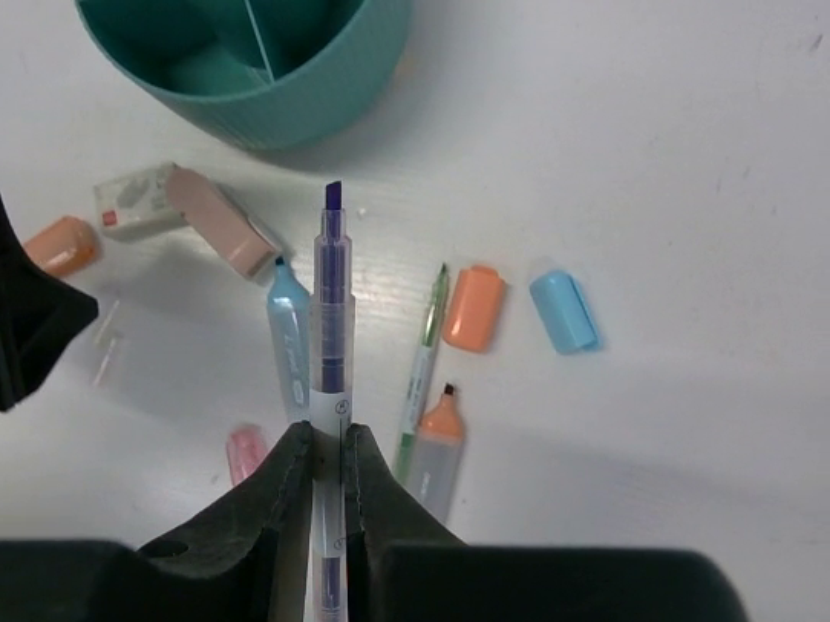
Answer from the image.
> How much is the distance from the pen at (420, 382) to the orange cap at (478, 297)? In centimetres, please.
5.5 centimetres
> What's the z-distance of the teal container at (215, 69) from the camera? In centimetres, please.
32.9 centimetres
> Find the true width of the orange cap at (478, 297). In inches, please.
0.9 inches
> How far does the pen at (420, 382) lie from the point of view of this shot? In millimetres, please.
327 millimetres
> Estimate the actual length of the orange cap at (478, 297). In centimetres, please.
4.3 centimetres
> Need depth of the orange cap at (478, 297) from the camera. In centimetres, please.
30.6 centimetres
